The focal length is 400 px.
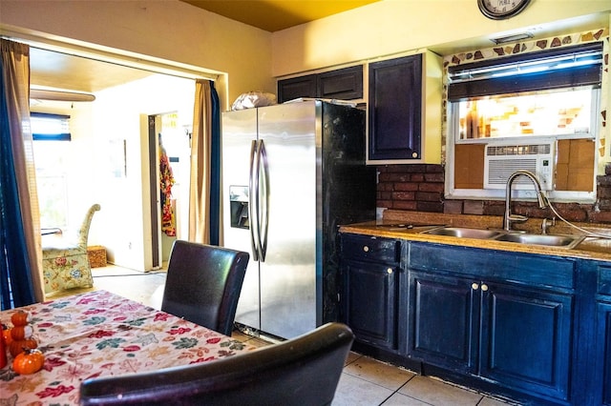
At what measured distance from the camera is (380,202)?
3.27 metres

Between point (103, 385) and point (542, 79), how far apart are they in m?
2.87

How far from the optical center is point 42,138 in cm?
570

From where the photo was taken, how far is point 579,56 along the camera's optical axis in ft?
7.93

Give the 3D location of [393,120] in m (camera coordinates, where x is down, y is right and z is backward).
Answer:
(-0.59, 0.63, -2.88)

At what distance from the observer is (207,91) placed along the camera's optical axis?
129 inches

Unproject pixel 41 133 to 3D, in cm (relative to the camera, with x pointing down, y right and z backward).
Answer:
(-97, -371, -569)

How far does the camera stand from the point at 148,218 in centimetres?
507

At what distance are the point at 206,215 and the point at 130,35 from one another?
1.41 m

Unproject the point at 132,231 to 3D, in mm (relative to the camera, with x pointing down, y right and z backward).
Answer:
(363, -2236, -5219)

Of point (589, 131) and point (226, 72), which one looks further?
point (226, 72)

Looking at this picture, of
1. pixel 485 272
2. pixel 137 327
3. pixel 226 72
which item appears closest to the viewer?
pixel 137 327

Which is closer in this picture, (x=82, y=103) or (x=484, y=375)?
(x=484, y=375)

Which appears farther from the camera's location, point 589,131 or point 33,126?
point 33,126

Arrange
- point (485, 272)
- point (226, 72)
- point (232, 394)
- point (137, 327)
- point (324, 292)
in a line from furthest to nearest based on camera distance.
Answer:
point (226, 72) → point (324, 292) → point (485, 272) → point (137, 327) → point (232, 394)

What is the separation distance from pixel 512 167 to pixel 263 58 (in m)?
2.22

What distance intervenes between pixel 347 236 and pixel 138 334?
1.72 m

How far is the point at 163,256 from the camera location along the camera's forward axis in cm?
569

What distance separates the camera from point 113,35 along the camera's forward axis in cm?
257

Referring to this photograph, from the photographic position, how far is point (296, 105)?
8.96 ft

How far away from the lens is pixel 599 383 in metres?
1.90

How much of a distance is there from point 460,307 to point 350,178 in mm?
1141

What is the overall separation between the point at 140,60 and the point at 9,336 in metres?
2.21
